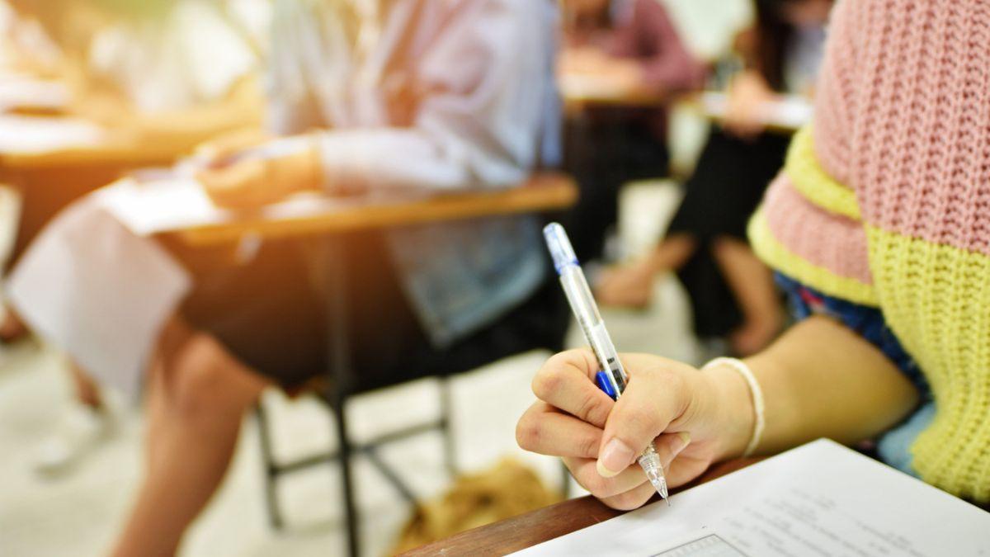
I need the actual distance from the pen @ [597, 337] to the spot at pixel [813, 217], not the on-screen one.
Answer: The real-world distance between the pen @ [597, 337] and the spot at pixel [813, 217] is approximately 161 millimetres.
What's the depth of the white beaded bracelet in this frame?
Answer: The camera is separated from the white beaded bracelet by 557 millimetres.
What distance is the pen @ [597, 337] from the camera at?
Answer: The range from the camera to the pen @ [597, 337] is 508 millimetres.
distance from camera to the spot at pixel [819, 354]?
Answer: The spot at pixel [819, 354] lies at roughly 594 millimetres from the camera.
From the camera, how far is the spot at pixel [968, 295]?
Answer: The estimated depth of the spot at pixel [968, 295] from the camera is 522 millimetres.
Tell me how far into the scene the spot at pixel [928, 137] sits, measured from the camera.
Answer: Along the camera's viewing axis, the spot at pixel [928, 137] is 532 millimetres out.
I'd like the distance from the camera to the spot at pixel [813, 217].
Answer: Seen from the camera, the spot at pixel [813, 217] lies at a depth of 582 millimetres.
Distance of the white beaded bracelet @ [754, 394] relative to the spot at pixel [968, 295]?
Answer: The estimated distance from the white beaded bracelet @ [754, 394] to the spot at pixel [968, 295] is 118 millimetres.
